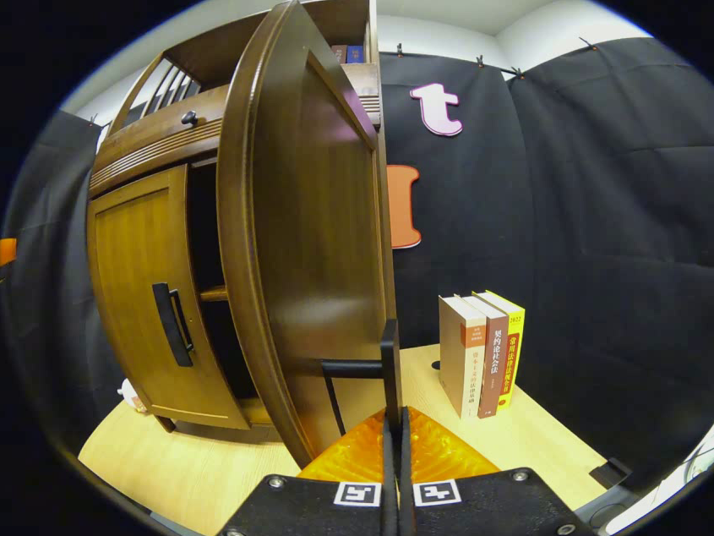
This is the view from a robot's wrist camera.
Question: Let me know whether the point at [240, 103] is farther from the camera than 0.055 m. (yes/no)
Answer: yes

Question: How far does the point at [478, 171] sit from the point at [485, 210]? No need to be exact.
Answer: About 0.18 m.

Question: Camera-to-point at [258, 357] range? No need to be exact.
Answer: The depth is 0.11 m.

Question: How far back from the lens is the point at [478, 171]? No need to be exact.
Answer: 0.87 m.

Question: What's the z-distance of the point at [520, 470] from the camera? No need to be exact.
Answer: Close to 0.05 m.

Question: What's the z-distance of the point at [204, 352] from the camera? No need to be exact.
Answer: It's about 0.37 m away.

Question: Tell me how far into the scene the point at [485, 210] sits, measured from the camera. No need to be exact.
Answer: I'd estimate 0.89 m.

